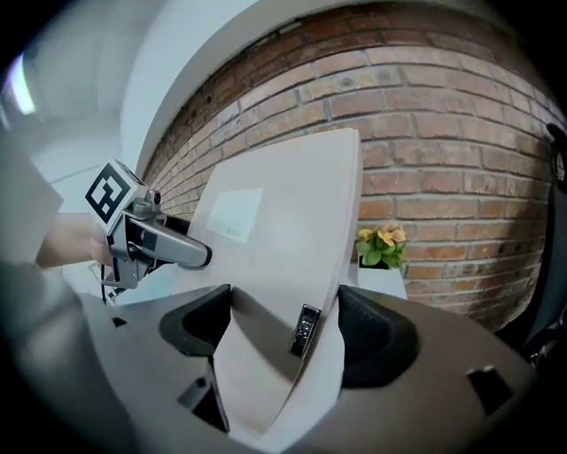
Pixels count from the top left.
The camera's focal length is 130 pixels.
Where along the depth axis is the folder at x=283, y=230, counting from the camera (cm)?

8.1 centimeters

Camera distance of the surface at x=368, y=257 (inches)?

8.4 inches

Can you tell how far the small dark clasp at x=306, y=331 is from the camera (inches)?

2.3 inches

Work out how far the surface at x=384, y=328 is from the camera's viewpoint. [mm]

37 millimeters

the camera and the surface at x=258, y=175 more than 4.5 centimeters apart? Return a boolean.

true

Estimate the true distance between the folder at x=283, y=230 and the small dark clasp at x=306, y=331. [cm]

5.8 centimeters

